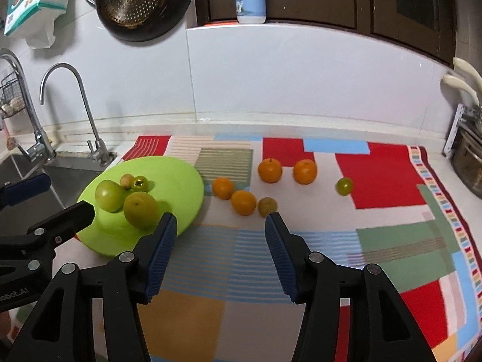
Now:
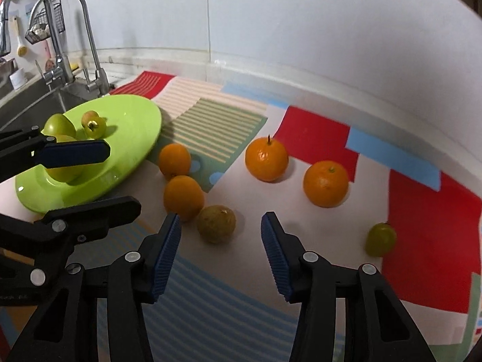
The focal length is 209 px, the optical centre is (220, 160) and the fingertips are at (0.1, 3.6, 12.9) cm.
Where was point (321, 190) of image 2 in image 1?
[305, 175]
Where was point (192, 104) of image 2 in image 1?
[198, 153]
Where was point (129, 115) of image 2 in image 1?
[158, 171]
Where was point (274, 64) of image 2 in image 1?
[246, 113]
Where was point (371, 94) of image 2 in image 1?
[313, 115]
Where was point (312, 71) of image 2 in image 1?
[272, 112]
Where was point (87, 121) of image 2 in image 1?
[130, 181]
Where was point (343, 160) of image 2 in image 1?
[307, 158]
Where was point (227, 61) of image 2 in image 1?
[210, 118]
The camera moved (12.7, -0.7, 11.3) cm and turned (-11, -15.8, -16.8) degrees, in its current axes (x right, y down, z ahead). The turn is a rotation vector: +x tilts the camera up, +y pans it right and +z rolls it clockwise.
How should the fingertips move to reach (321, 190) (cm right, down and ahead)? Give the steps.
Match in image 1: (305, 175)
Lens distortion: noticeable, but triangulation still works here
With the camera's turn undone = (305, 175) rotated by (11, 15.8, 16.8) degrees = (377, 171)
Parallax in x = 377 - 321 = 56 px
Pixels from centre = 377 - 220 = 157 px
Depth = (focal length * move right - pixels from centre * move ahead) / parallax = (209 * 12.7 - 157 * 11.3) / 56 = (2654.3 - 1774.1) / 56 = 880.2 / 56 = 15.7 cm
Right of the camera ≈ 8.3 cm
Down from the camera ≈ 2.5 cm
Offset = (right, down, depth) - fingertips = (8.3, 2.5, 15.7) - (0.1, 3.6, 12.9) = (8.2, -1.1, 2.8) cm
Between the fingers? no
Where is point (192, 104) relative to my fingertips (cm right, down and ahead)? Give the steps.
Match in image 1: (198, 153)
Lens distortion: small
With the camera's turn undone = (198, 153) rotated by (11, 15.8, 16.8) degrees = (265, 114)
Parallax in x = 265 - 192 = 73 px
Pixels from centre = 265 - 220 = 45 px
Depth = (focal length * move right - pixels from centre * move ahead) / parallax = (209 * 12.7 - 45 * 11.3) / 73 = (2654.3 - 508.5) / 73 = 2145.8 / 73 = 29.4 cm
Right of the camera ≈ -4.0 cm
Down from the camera ≈ -8.1 cm
Offset = (right, down, depth) - fingertips = (-4.0, -8.1, 29.4) - (0.1, 3.6, 12.9) = (-4.1, -11.7, 16.5) cm
Between the fingers? no
